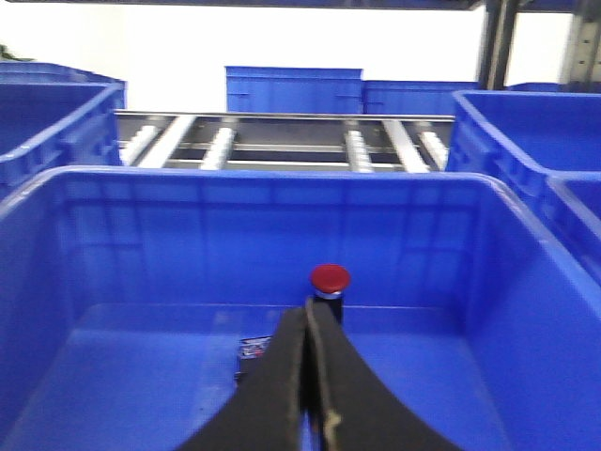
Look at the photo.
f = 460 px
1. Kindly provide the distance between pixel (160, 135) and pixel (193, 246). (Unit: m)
Close to 0.634 metres.
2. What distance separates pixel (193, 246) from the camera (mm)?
It's about 472 millimetres away.
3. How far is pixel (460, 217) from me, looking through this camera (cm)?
It's about 45.4 centimetres away.
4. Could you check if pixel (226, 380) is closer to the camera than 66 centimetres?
Yes.
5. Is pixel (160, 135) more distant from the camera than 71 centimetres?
Yes.
